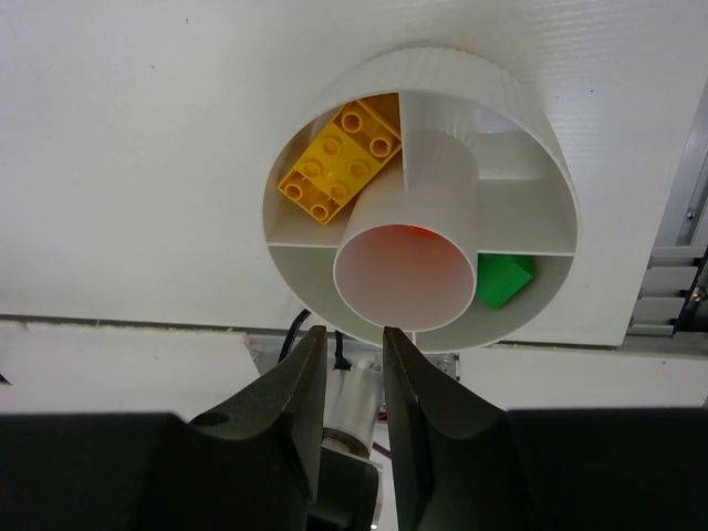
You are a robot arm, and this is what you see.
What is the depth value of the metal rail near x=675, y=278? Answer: The depth is 31.4 cm.
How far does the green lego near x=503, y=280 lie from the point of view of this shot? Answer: It's roughly 23.2 cm from the lens.
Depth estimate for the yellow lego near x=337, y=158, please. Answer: That's 20.2 cm.
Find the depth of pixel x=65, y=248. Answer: Close to 40.5 cm.
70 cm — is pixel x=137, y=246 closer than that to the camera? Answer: Yes.
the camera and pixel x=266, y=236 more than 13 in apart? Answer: No.
